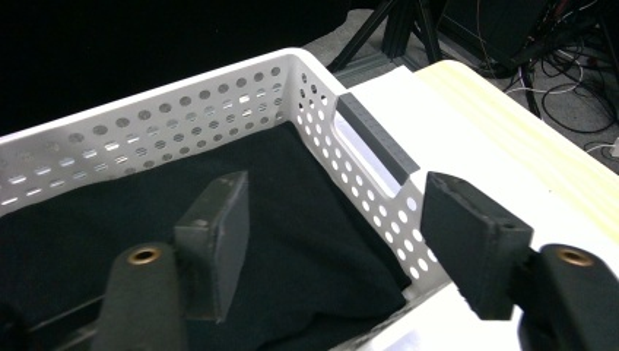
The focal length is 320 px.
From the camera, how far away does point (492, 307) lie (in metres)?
0.07

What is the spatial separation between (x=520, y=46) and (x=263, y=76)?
4.507 ft

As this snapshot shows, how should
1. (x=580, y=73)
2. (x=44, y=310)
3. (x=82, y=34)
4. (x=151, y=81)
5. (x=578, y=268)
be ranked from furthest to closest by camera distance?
(x=580, y=73)
(x=151, y=81)
(x=82, y=34)
(x=44, y=310)
(x=578, y=268)

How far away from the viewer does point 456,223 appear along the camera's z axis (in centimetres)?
8.3

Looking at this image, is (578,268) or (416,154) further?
(416,154)

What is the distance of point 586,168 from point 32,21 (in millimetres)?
1056

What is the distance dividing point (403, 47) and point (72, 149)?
140.8 cm

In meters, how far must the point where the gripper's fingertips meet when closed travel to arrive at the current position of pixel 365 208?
0.14

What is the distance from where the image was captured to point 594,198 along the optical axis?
0.996 ft

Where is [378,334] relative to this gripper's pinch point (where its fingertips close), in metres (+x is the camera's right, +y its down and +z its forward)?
(0.024, 0.067, 0.034)

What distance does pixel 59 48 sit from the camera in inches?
30.87

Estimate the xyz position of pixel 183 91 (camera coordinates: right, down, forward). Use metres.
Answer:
(-0.091, -0.060, 0.229)

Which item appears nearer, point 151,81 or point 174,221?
point 174,221

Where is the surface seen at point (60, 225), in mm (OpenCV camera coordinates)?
(-171, 35, 217)

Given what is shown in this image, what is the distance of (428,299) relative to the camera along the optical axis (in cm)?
15.0

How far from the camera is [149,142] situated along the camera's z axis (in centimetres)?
24.5

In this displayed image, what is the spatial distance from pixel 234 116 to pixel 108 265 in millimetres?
145

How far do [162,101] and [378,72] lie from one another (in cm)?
126.7

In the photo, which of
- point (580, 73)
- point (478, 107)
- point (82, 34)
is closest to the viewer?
point (478, 107)

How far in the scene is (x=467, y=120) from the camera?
32.9cm

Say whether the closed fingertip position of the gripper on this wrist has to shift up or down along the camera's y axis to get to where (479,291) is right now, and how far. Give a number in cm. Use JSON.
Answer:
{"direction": "down", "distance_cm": 2.0}

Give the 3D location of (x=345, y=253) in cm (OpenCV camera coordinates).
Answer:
(2.5, 5.4, 21.7)

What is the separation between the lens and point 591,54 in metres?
1.44

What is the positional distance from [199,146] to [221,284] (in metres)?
0.22

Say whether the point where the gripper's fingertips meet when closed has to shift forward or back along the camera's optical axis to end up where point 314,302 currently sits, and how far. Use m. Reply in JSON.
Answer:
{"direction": "forward", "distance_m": 0.093}

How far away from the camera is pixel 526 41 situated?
49.57 inches

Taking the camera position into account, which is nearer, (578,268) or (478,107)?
(578,268)
